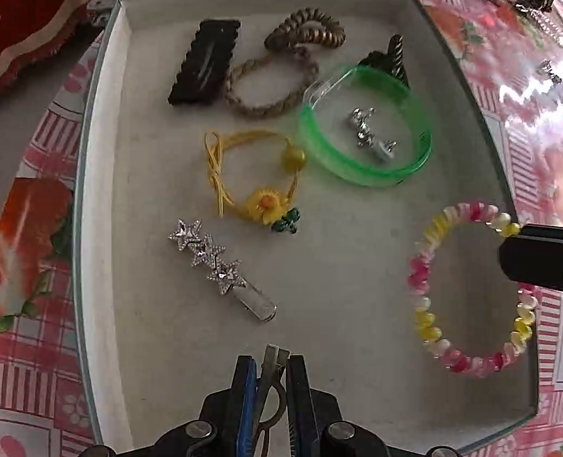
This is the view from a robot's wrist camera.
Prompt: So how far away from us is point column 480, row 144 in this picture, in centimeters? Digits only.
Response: 16.1

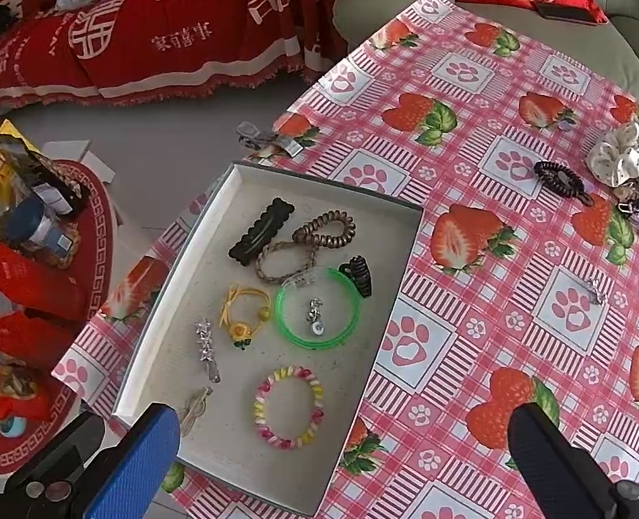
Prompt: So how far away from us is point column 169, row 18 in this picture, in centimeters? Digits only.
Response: 95.8

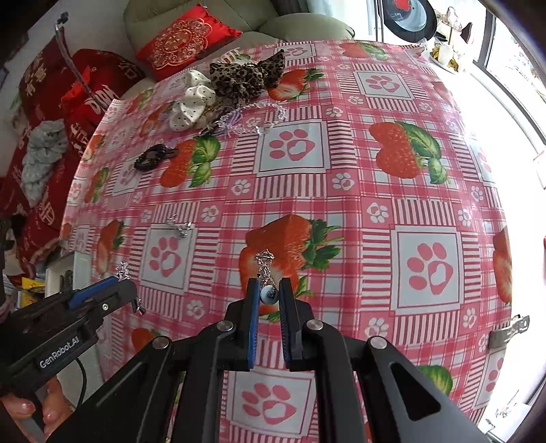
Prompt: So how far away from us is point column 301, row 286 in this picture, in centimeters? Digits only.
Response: 15.8

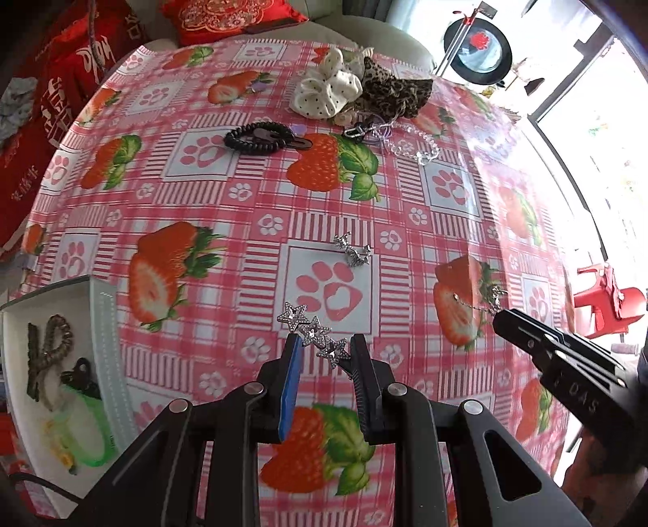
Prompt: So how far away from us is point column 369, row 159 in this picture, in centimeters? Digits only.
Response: 22.1

